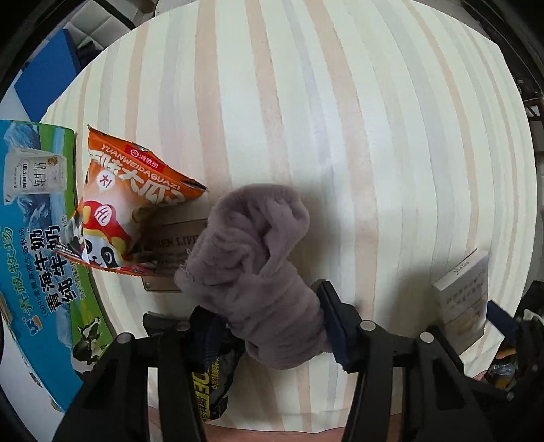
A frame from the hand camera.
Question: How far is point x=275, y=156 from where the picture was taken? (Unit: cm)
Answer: 9 centimeters

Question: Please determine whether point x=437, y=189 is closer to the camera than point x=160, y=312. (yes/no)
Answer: yes

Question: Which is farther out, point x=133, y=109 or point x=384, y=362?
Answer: point x=133, y=109

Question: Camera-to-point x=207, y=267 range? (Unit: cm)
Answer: 7 centimeters

